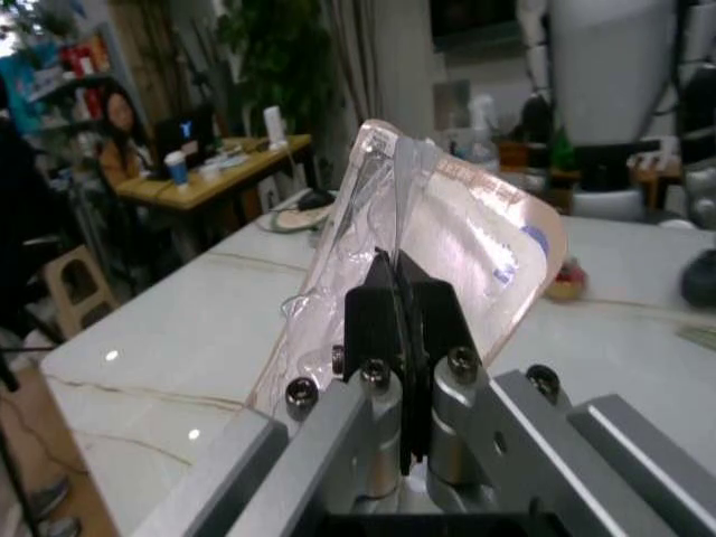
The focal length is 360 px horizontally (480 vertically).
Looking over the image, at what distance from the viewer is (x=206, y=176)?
1.75 m

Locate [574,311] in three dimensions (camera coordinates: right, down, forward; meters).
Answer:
(0.321, 0.046, 0.526)

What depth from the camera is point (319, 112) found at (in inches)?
114.40

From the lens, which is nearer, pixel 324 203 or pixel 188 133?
pixel 324 203

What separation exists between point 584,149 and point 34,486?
2.17m

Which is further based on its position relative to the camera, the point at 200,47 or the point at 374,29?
the point at 200,47

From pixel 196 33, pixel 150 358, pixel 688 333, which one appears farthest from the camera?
pixel 196 33

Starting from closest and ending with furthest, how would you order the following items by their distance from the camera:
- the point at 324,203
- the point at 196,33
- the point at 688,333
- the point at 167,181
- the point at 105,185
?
the point at 688,333 → the point at 324,203 → the point at 167,181 → the point at 105,185 → the point at 196,33

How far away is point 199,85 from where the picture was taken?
3383 millimetres

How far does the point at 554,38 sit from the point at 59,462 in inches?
85.16

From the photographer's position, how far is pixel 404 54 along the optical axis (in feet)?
8.46

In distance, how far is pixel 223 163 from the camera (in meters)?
1.83

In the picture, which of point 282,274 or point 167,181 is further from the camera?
point 167,181

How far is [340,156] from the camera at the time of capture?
3.24m

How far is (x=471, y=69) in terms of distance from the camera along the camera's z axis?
2307 millimetres

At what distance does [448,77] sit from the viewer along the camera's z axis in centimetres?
243.4

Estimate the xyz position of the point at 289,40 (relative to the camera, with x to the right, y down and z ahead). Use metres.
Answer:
(-0.461, -1.205, 2.542)

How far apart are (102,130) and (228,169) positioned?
129.6 cm

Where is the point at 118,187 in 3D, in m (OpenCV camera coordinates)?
(-1.376, -0.357, 2.091)

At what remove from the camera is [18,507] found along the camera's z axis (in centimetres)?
122.7

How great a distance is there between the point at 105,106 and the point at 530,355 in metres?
2.73

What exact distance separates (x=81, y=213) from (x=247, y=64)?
1522mm

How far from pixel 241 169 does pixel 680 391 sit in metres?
1.69
